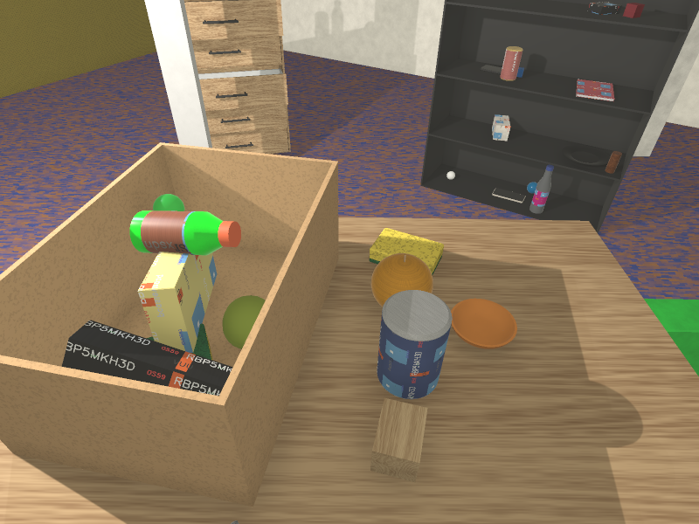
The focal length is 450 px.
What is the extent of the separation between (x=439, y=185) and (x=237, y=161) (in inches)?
71.28

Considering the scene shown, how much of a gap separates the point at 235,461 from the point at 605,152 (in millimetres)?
2115

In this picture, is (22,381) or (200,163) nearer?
(22,381)

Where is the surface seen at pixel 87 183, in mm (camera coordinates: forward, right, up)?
(2291, -1330, 397)

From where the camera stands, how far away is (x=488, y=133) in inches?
84.82

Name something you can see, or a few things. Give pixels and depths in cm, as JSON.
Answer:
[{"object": "bowl", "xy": [483, 323], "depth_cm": 60.7}, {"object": "bottle", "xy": [183, 232], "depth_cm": 50.7}, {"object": "can", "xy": [412, 343], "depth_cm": 45.4}, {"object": "block", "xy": [398, 440], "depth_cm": 43.8}]

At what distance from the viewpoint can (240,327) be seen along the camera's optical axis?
0.53m

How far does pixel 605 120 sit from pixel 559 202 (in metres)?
0.41

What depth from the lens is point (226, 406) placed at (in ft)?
1.06

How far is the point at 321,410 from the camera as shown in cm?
50.8

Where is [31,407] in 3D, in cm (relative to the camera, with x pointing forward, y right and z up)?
(38.4, -27.1, -12.4)

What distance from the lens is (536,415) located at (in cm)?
50.6

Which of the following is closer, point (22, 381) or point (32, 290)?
point (22, 381)

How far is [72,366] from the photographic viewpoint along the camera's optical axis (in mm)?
437

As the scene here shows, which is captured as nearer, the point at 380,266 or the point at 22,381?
the point at 22,381

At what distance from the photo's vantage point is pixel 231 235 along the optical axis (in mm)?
513

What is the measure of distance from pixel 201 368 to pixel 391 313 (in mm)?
204

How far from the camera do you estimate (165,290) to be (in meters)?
0.47
